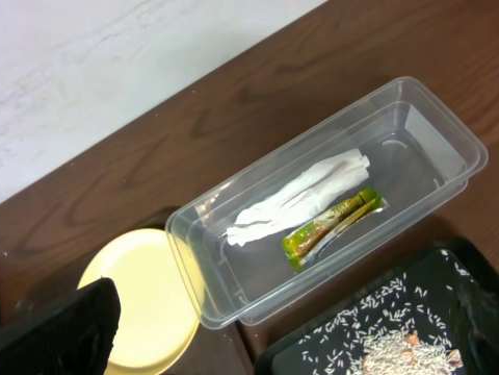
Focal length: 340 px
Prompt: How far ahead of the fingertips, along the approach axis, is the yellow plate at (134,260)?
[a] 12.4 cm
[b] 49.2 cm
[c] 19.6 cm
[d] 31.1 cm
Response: d

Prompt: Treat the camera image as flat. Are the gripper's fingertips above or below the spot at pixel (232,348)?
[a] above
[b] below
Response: a

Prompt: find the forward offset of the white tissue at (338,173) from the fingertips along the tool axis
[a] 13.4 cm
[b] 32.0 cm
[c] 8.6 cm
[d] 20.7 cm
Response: b

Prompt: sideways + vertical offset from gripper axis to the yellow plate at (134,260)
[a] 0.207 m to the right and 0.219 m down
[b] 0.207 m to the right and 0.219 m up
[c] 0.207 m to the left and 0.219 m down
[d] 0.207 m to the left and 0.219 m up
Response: c

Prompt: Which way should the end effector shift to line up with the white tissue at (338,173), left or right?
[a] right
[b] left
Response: a

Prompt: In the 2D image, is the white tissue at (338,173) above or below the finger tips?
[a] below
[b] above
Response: b

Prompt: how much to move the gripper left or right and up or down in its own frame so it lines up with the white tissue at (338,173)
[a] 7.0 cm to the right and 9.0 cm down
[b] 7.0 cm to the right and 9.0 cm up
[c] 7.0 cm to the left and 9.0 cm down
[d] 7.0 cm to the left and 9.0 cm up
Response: a

